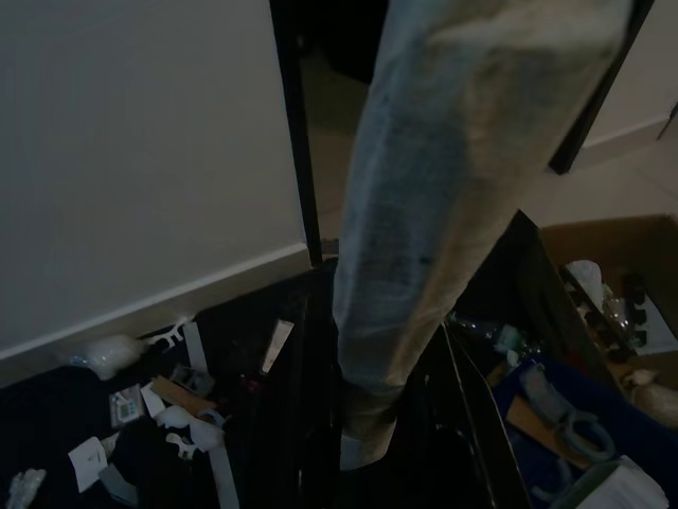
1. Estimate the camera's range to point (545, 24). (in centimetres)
It's about 4.1 centimetres away.
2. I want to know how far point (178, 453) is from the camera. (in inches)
Roughly 22.0 inches from the viewpoint.
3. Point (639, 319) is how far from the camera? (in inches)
I'd estimate 24.1 inches.
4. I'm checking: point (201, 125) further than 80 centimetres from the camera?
No.
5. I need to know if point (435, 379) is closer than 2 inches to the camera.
No.
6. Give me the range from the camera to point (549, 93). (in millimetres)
About 44 millimetres.
